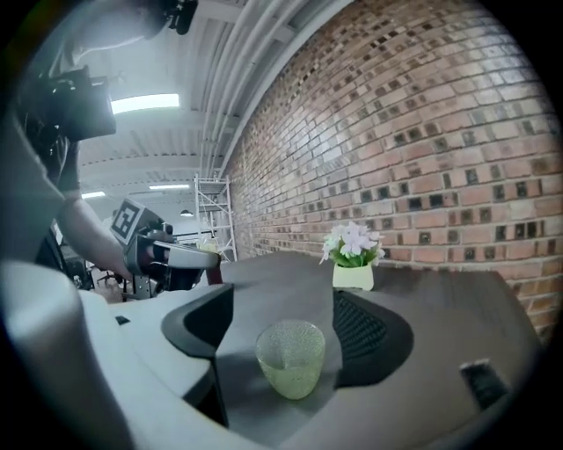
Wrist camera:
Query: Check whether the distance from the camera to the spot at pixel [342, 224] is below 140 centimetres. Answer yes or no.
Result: yes
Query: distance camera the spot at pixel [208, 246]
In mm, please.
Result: 470 millimetres
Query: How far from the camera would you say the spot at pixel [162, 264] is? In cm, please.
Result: 15.5 centimetres
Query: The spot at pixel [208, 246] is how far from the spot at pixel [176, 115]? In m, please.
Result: 2.437 metres
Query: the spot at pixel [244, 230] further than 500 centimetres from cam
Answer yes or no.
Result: no
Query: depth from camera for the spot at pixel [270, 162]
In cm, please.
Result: 111.7 centimetres
